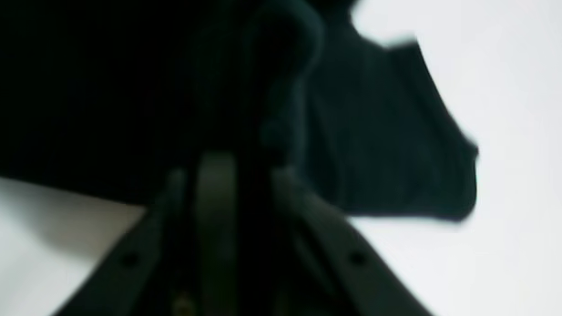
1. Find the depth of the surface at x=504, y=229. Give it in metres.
Roughly 0.299 m.
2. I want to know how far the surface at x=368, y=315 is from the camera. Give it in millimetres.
Roughly 70 mm.
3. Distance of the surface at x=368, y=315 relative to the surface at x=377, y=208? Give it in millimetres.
Roughly 183 mm.
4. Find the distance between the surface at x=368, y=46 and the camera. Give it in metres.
Roughly 0.270 m.
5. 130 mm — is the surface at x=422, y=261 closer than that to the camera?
No.
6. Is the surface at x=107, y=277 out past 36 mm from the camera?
Yes.
